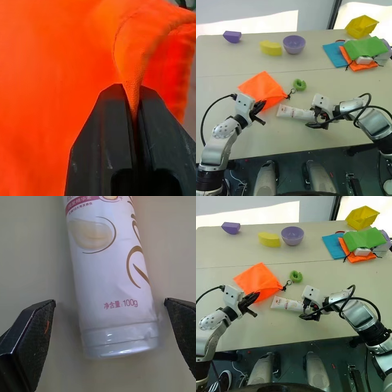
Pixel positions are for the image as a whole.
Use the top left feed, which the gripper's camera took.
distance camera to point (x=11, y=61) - 15.3 centimetres
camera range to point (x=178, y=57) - 14.7 centimetres
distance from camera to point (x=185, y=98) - 14.5 centimetres
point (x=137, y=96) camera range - 8.4 centimetres
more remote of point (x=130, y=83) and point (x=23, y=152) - point (x=23, y=152)
